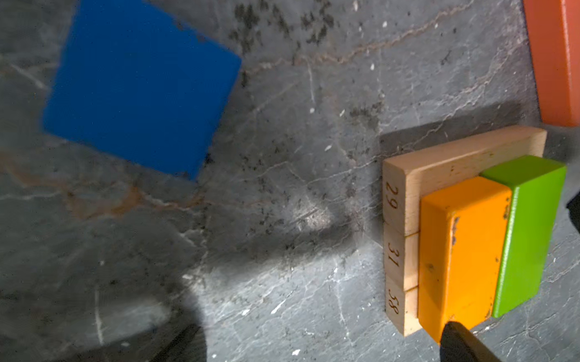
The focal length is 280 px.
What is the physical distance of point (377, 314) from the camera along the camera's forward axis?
129mm

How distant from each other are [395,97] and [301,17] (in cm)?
4.1

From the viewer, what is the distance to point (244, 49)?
0.079 m

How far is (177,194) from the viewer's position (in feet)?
0.281

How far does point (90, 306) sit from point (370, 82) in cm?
10.6

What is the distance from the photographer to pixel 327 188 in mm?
100

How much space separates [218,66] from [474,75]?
9.9 centimetres

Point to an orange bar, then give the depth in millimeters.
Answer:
(462, 249), 90 millimeters

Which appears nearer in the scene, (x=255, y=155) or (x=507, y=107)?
(x=255, y=155)

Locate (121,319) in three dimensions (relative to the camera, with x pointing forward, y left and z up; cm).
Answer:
(9.3, 5.0, -3.9)

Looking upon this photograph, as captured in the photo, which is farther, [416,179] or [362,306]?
[362,306]

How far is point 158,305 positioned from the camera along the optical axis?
0.310 ft

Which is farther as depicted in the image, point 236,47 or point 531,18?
point 531,18

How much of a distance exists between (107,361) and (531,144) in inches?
6.74

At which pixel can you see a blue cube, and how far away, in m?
(141, 75), 0.061 m

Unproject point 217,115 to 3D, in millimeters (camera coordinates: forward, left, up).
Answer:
(68, 16, 14)

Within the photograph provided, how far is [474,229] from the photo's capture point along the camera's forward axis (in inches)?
3.48

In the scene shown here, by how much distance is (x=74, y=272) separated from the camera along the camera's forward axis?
0.277 ft

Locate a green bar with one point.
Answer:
(527, 231)

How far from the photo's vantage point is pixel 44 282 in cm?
8.3
